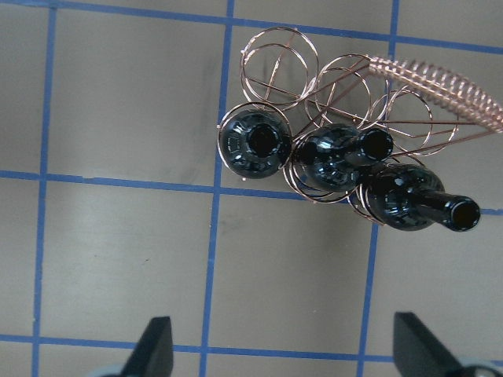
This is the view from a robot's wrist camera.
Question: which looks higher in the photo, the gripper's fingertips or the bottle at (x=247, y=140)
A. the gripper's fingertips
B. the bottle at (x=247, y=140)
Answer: B. the bottle at (x=247, y=140)

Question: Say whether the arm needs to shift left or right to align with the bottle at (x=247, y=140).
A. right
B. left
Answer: B. left

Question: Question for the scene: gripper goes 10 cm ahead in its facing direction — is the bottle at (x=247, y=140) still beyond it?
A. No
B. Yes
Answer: B. Yes

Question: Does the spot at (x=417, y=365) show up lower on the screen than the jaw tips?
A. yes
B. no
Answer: A. yes

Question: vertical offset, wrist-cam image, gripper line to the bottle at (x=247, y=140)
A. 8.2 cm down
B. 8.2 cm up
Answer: B. 8.2 cm up

